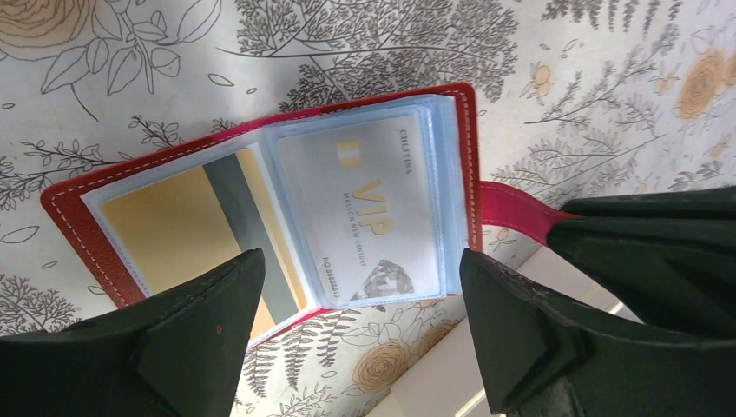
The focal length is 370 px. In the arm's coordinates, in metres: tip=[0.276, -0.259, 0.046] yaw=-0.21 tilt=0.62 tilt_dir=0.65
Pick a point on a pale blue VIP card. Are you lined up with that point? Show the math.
Pale blue VIP card: pixel (364, 208)
Where the gripper would land if lowered straight down: (351, 245)
Error right in the image ≈ 0.004 m
Error up in the image ≈ 0.017 m
Image right, in the arm's axes = (cos(yaw), sin(yaw)) = (cos(-0.21), sin(-0.21)) = (0.978, -0.208)
Image up, in the arm's axes = (-sin(yaw), cos(yaw)) = (0.208, 0.978)
Move = error right × image right + error up × image up = 0.004 × (0.978, -0.208) + 0.017 × (0.208, 0.978) = (0.007, 0.016) m
Target = tip + move = (0.276, -0.259) + (0.007, 0.016) = (0.283, -0.243) m
Length of the move = √(0.007² + 0.016²) = 0.017 m
Lined up (within 0.02 m)? 0.017 < 0.02, so yes
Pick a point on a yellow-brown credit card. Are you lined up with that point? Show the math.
Yellow-brown credit card: pixel (165, 230)
Where the gripper would land if lowered straight down: (351, 245)
Error right in the image ≈ -0.070 m
Error up in the image ≈ 0.016 m
Image right, in the arm's axes = (cos(yaw), sin(yaw)) = (cos(-0.21), sin(-0.21)) = (0.978, -0.208)
Image up, in the arm's axes = (-sin(yaw), cos(yaw)) = (0.208, 0.978)
Move = error right × image right + error up × image up = -0.070 × (0.978, -0.208) + 0.016 × (0.208, 0.978) = (-0.065, 0.030) m
Target = tip + move = (0.276, -0.259) + (-0.065, 0.030) = (0.211, -0.229) m
Length of the move = √((-0.065)² + 0.030²) = 0.072 m
Lined up (within 0.02 m)? 0.072 ≥ 0.02, so no
